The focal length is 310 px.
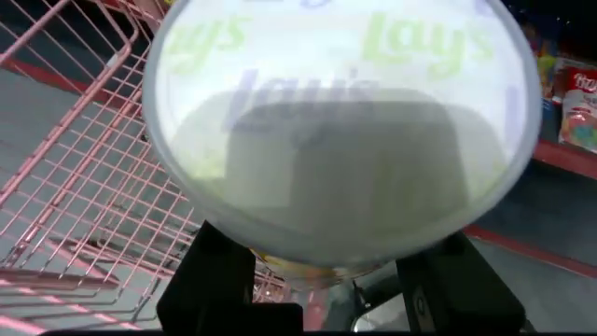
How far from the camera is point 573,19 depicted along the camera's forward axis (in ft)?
2.082

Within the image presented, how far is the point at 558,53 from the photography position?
0.619m

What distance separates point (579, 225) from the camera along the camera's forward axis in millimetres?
980

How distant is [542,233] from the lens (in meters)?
0.966

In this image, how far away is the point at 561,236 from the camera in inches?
38.13

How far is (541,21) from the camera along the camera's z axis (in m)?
0.637

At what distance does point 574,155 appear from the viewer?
57.6cm

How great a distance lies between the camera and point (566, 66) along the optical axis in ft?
2.001

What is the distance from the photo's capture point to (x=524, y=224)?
0.970 m
